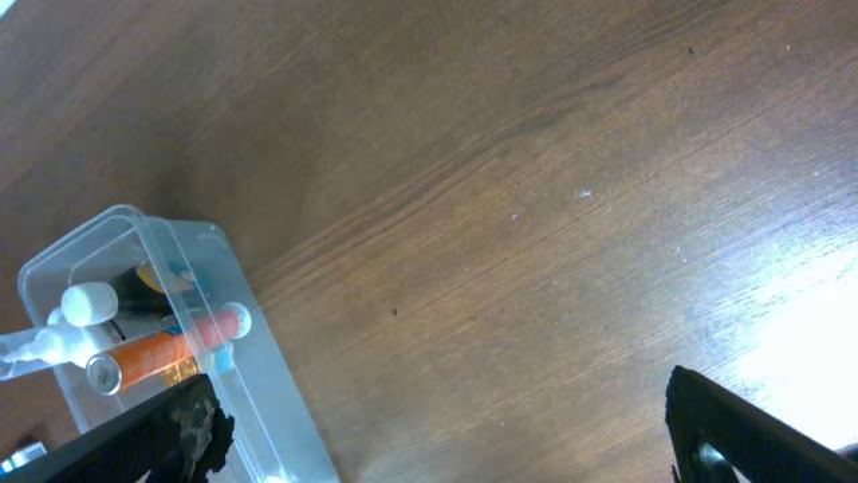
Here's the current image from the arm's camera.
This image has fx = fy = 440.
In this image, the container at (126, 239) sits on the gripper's left.
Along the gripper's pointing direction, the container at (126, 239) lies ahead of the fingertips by 0.241 metres.
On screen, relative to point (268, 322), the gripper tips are lower.
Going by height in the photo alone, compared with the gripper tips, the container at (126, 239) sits higher.
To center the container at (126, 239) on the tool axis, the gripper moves 0.241 metres left and 0.072 metres down.
